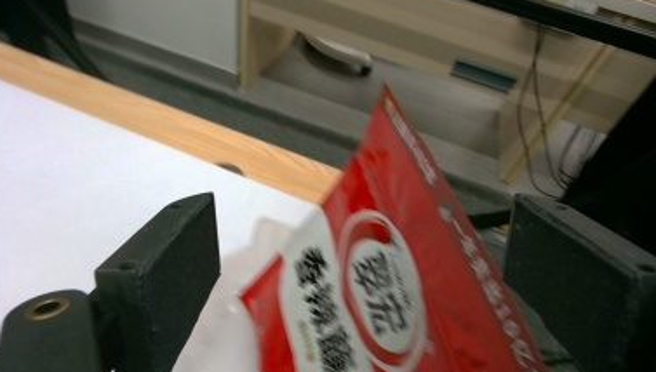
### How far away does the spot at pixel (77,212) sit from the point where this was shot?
Somewhere near 0.357 metres.

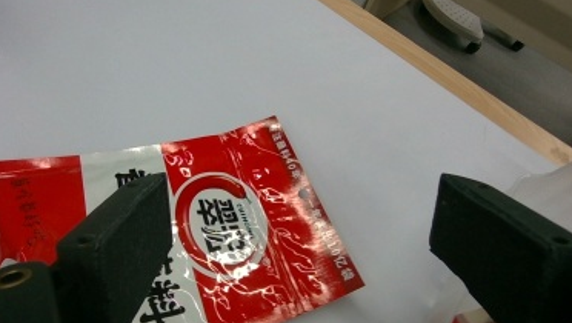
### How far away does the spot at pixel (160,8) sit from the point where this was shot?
Somewhere near 0.366 metres.

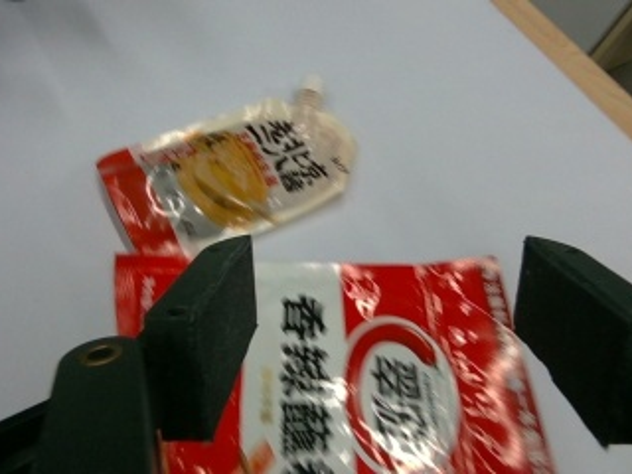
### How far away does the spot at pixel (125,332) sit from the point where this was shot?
Somewhere near 0.219 metres.

